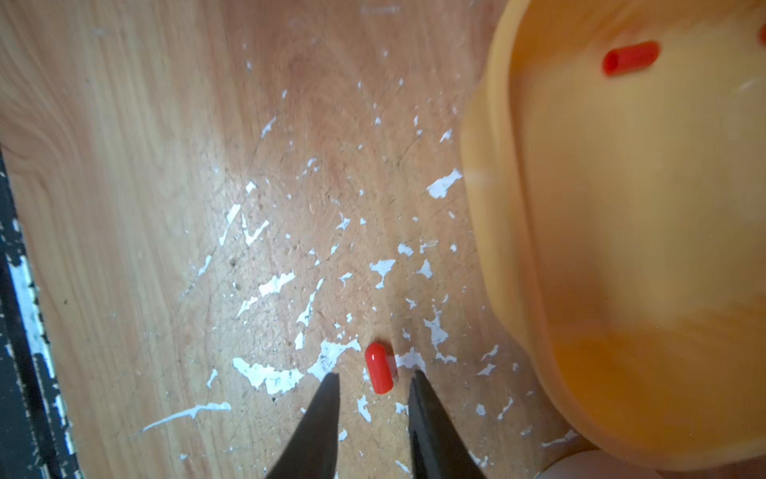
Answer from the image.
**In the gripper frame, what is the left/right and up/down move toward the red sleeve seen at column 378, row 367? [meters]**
0.001 m right, 0.037 m down

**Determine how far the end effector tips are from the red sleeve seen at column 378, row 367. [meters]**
Approx. 0.052 m

